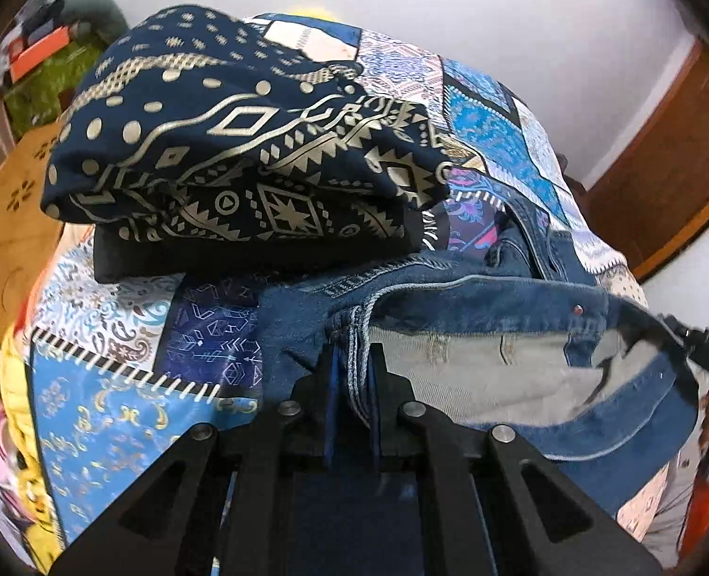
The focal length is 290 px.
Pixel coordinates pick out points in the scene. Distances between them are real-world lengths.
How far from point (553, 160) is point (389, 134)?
0.647m

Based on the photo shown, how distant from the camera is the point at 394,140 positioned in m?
0.128

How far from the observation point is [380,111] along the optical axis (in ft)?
0.481

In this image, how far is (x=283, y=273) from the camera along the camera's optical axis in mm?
185

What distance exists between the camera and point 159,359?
0.498 feet

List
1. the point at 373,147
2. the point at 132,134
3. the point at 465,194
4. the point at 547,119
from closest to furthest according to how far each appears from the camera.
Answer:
the point at 132,134, the point at 373,147, the point at 465,194, the point at 547,119

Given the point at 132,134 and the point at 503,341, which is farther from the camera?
the point at 503,341

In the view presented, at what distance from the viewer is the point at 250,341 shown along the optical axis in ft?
0.584

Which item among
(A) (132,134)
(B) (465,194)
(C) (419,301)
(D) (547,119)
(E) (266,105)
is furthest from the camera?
(D) (547,119)

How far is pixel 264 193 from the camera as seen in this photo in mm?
125

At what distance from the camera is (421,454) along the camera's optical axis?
0.064m

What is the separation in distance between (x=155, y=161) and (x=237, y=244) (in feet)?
0.239

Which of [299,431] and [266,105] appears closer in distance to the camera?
[299,431]

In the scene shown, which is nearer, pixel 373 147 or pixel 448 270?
pixel 373 147

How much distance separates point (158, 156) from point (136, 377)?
0.138 m

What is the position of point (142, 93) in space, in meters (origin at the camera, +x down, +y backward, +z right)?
(-0.072, -0.067, -0.080)

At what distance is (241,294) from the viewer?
0.642 ft

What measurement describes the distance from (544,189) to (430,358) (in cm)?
46.6

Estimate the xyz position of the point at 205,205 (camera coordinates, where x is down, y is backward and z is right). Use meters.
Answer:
(-0.037, -0.116, -0.068)

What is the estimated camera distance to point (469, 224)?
23.6 cm

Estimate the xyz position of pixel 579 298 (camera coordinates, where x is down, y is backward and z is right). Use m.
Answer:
(0.010, -0.191, 0.190)

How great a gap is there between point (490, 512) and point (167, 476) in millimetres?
80

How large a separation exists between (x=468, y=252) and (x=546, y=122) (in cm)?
173.6
